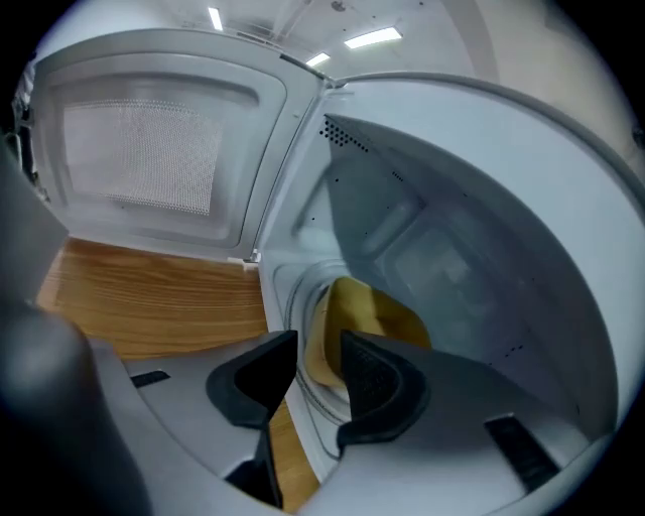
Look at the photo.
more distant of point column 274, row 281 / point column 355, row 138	Point column 274, row 281
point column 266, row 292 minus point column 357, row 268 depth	-11 centimetres
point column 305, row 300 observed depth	19 centimetres
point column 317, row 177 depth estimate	15 centimetres
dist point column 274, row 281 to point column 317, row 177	13 centimetres
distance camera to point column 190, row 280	17 centimetres
